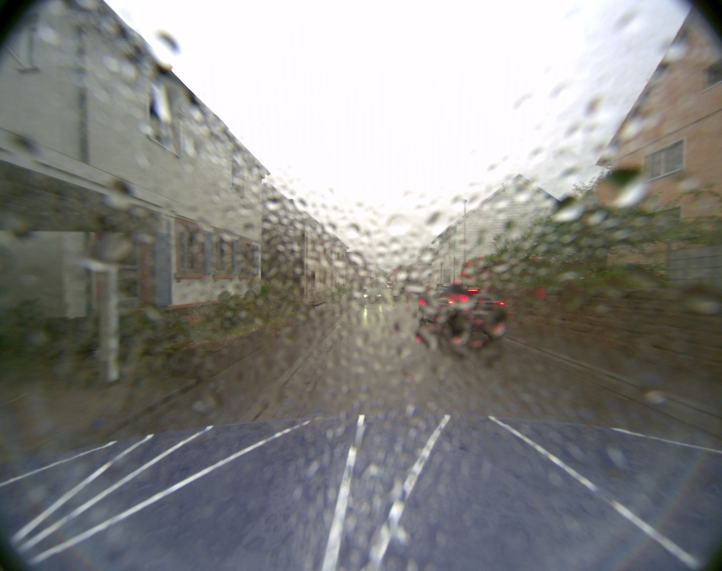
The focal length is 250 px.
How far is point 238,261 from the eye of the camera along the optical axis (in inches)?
394

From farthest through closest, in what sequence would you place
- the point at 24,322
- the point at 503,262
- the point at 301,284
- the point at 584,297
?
1. the point at 301,284
2. the point at 503,262
3. the point at 584,297
4. the point at 24,322

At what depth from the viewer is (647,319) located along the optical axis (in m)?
4.96

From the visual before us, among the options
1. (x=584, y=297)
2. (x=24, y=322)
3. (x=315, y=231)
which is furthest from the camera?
(x=315, y=231)

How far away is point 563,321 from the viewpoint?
7.12 meters

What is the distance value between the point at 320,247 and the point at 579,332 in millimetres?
18994

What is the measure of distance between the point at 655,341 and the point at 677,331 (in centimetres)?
37

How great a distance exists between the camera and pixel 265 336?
6.55 metres

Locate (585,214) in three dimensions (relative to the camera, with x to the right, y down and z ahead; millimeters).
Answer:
(7671, -2545, 8722)

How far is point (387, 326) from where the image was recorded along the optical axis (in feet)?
33.5

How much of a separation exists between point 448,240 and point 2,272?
1140 inches

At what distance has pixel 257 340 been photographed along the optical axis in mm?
5974

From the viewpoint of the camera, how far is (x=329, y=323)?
11200 mm

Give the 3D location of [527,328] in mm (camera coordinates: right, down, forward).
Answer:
(5705, 1393, 8760)

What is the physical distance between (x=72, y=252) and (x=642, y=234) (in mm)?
15415

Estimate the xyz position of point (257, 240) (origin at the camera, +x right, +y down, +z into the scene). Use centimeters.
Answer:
(-487, -222, 1175)

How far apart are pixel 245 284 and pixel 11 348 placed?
667 centimetres

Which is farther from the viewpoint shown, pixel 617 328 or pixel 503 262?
pixel 503 262

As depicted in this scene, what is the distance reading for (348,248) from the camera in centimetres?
3501

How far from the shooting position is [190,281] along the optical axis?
751 centimetres

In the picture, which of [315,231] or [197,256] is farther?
[315,231]

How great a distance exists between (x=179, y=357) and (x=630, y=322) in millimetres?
8877

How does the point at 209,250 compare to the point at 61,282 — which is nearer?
the point at 61,282
